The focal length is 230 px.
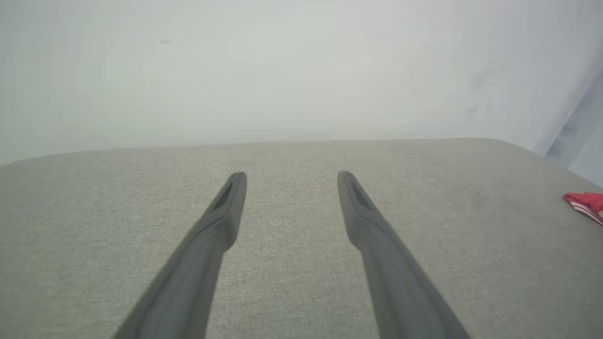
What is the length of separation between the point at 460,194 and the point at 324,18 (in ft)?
1.44

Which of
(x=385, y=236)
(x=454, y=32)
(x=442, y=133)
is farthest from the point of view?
(x=442, y=133)

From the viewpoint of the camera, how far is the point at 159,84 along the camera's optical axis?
1.664ft

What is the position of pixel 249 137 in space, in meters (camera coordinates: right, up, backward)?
(-0.133, 0.062, -0.612)

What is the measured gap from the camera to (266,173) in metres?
0.34

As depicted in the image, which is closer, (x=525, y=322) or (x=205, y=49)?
(x=525, y=322)

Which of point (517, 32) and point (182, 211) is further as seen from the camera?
point (517, 32)

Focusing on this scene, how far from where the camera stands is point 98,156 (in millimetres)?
374

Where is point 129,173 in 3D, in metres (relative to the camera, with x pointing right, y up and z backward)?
(-0.243, -0.019, -0.327)

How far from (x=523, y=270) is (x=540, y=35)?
30.76 inches

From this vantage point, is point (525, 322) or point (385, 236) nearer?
point (385, 236)

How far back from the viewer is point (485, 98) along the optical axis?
705mm

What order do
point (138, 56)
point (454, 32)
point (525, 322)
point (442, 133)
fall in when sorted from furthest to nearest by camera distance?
1. point (442, 133)
2. point (454, 32)
3. point (138, 56)
4. point (525, 322)

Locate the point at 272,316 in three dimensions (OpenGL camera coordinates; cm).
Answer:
(-2.1, -12.1, -17.7)

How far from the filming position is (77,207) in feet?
0.86

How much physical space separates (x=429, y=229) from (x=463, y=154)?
26.2 cm

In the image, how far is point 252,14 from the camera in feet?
1.56

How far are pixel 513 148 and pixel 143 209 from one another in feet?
2.29

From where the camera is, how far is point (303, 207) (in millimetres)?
280

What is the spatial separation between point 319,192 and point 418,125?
54.0cm

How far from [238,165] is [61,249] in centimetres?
21.5

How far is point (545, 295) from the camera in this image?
20.6cm

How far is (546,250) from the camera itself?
24.9 cm
